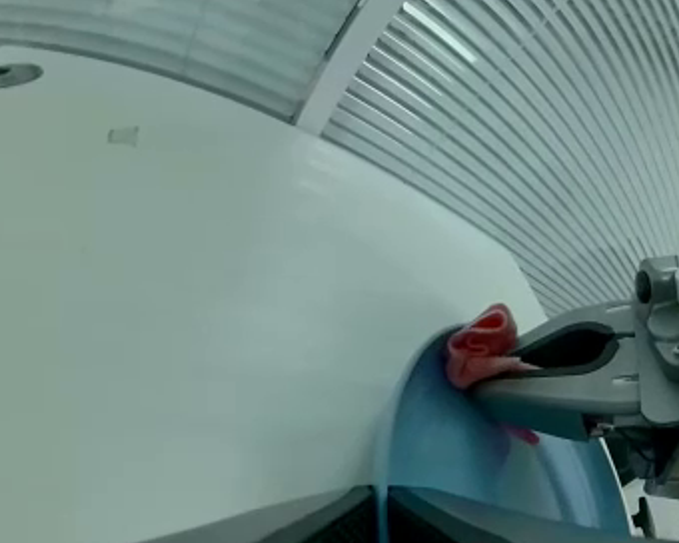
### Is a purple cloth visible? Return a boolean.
false

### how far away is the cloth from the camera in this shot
approx. 0.17 metres

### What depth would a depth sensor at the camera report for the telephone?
no telephone visible

